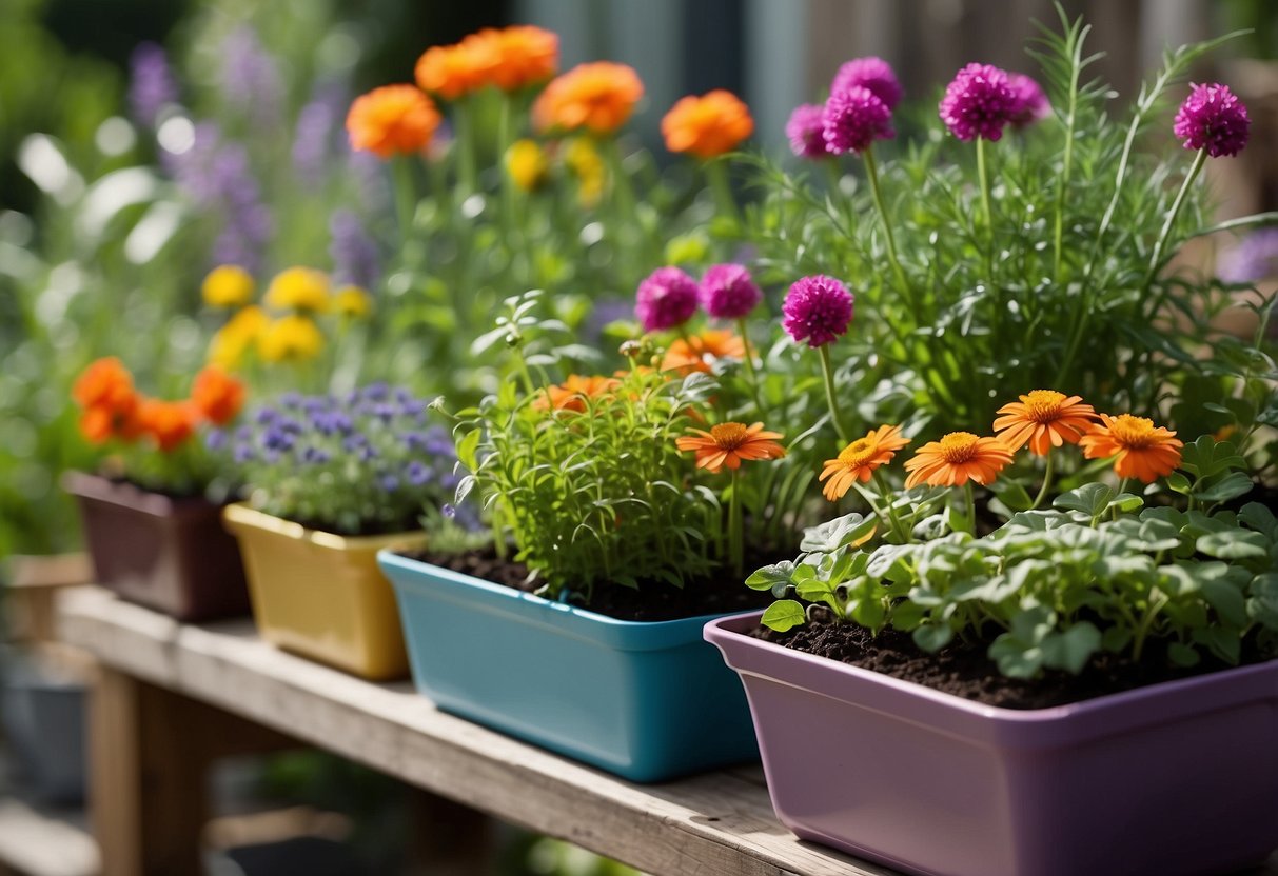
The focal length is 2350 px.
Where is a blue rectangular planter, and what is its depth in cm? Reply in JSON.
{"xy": [571, 676], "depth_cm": 149.4}
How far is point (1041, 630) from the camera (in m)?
1.219
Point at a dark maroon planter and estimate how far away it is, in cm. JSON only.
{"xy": [160, 550], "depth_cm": 198.9}
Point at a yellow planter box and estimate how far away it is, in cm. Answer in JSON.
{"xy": [322, 592], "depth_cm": 176.7}
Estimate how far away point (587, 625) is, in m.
1.453
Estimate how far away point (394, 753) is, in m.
1.657
